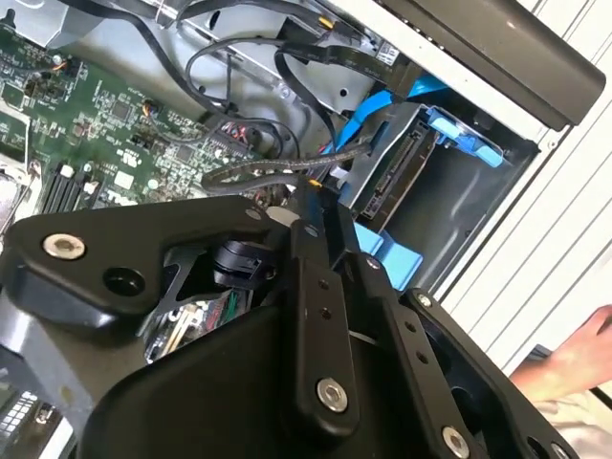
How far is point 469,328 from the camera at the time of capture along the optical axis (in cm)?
44.3

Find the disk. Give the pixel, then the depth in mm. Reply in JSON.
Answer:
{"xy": [391, 176], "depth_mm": 212}

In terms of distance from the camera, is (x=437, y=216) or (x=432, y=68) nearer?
(x=432, y=68)

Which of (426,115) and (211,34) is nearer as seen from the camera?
(426,115)

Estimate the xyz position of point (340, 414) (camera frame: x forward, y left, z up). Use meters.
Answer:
(0.063, -0.006, -0.031)

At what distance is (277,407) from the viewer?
0.220 feet

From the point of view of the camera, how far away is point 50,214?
7.4 cm

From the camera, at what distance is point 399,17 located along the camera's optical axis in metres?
0.168

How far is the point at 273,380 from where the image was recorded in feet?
0.237

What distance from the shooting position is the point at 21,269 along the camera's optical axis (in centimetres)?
6.2

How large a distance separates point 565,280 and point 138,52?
502 mm

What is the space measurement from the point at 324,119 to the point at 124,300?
0.194 m

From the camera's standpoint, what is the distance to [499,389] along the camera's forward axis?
92 mm

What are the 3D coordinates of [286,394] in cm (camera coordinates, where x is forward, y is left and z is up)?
(6.5, 0.3, -2.9)

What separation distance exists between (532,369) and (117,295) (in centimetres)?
72.8

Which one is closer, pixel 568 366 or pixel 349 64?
pixel 349 64

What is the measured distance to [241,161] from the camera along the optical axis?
0.329 meters

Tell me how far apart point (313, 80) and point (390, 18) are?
7.9 cm
